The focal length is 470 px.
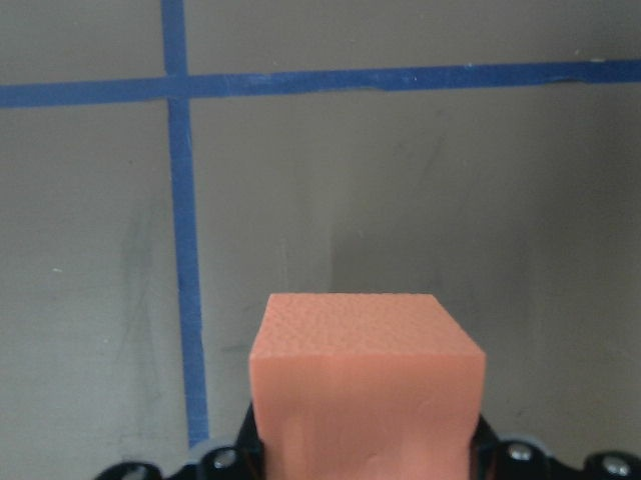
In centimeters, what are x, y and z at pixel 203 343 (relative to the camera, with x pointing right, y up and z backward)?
(-5.5, -4.7, -21.5)

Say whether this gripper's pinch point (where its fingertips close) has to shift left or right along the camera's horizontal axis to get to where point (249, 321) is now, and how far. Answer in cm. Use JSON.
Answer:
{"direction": "left", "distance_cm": 4.5}

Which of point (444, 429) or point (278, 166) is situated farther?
point (278, 166)

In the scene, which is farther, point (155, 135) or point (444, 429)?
point (155, 135)

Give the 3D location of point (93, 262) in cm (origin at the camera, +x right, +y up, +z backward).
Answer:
(-10.4, -1.0, -21.2)

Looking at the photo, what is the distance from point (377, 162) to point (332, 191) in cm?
2.4

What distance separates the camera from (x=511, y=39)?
0.663ft

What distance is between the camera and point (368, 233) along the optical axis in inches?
8.29

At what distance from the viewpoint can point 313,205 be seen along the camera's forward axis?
0.687 feet

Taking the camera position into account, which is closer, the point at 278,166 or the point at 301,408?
the point at 301,408

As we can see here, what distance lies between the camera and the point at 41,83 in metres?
0.20

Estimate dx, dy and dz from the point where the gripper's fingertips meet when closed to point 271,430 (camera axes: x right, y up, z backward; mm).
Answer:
(-25, 10, 43)

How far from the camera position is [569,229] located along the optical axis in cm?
21.0

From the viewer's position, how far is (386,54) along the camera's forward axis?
203 millimetres

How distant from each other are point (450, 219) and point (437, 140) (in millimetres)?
36

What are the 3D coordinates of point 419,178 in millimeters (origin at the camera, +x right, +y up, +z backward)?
(44, 28, -208)

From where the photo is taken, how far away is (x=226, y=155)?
207 mm

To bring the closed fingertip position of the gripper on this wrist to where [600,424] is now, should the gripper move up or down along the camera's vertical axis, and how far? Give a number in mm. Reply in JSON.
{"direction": "down", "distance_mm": 29}

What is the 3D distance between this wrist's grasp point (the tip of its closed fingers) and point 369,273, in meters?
0.07

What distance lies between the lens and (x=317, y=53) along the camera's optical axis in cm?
20.3

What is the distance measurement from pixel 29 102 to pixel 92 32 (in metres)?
0.04

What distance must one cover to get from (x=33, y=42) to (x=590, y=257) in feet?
0.87

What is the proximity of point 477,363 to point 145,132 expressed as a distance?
0.17 m

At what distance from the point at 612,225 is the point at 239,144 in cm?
17.2

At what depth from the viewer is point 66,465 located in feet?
0.72
